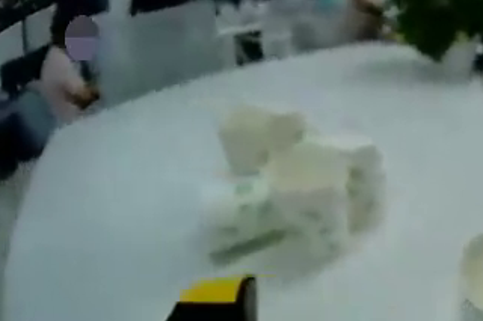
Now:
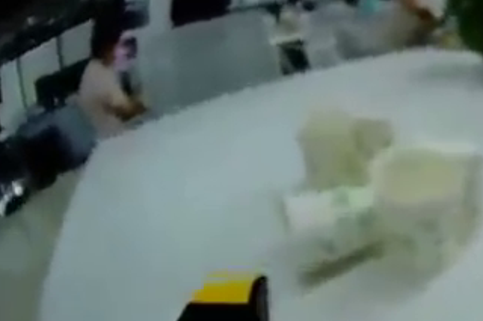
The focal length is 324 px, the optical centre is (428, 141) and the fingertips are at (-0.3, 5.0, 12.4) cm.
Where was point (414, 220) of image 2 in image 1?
[298, 210]
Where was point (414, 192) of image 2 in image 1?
[301, 184]
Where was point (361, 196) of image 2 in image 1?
[260, 187]
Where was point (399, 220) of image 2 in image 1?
[288, 210]
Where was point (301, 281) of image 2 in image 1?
[212, 263]
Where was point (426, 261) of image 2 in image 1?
[318, 249]
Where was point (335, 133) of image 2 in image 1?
[253, 126]
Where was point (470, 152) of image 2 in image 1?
[366, 148]
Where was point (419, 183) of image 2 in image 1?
[305, 175]
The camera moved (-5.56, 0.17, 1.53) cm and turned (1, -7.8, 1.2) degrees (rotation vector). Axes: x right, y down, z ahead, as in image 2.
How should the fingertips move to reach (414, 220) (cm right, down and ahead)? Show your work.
In image 1: (298, 210)
Lens distortion: too large to triangulate
Depth ≈ 22.2 cm
Right of the camera ≈ -1.0 cm
Down from the camera ≈ 5.6 cm
From the fingertips = (right, down, depth) - fingertips = (-1.0, 5.6, 22.2) - (-0.3, 5.0, 12.4) = (-0.7, 0.6, 9.8) cm
Between the fingers? no
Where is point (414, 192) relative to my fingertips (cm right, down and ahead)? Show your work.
In image 1: (301, 184)
Lens distortion: too large to triangulate
Depth ≈ 22.9 cm
Right of the camera = (x - centre x) × depth / focal length = (414 - 428) × 22.9 / 324 = -1.0 cm
Down from the camera = (y - centre y) × depth / focal length = (192 - 141) × 22.9 / 324 = 3.6 cm
From the fingertips = (right, down, depth) - fingertips = (-1.0, 3.6, 22.9) - (-0.3, 5.0, 12.4) = (-0.7, -1.4, 10.5) cm
Between the fingers? no
